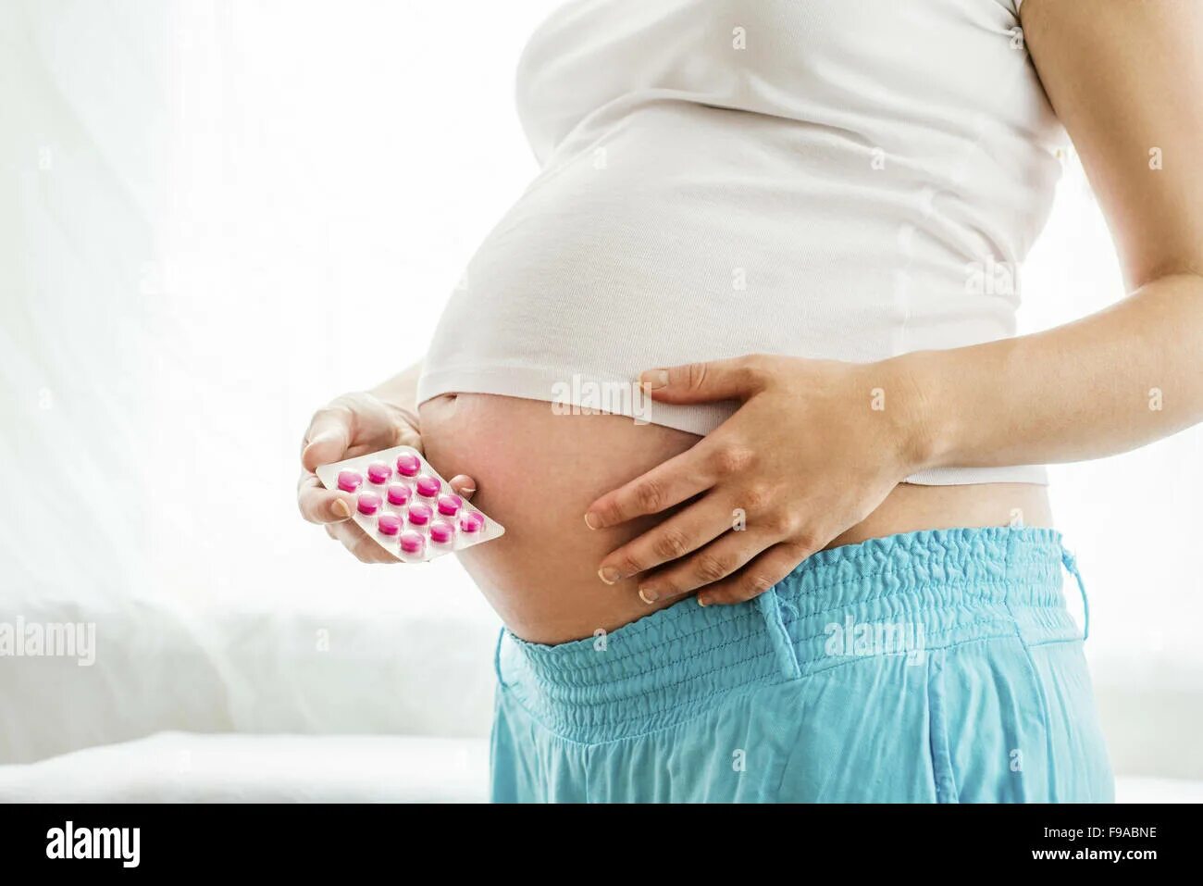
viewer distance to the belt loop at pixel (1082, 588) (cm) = 77.8
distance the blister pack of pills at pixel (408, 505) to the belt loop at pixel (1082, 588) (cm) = 34.2
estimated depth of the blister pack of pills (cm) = 73.7
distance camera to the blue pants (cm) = 68.4
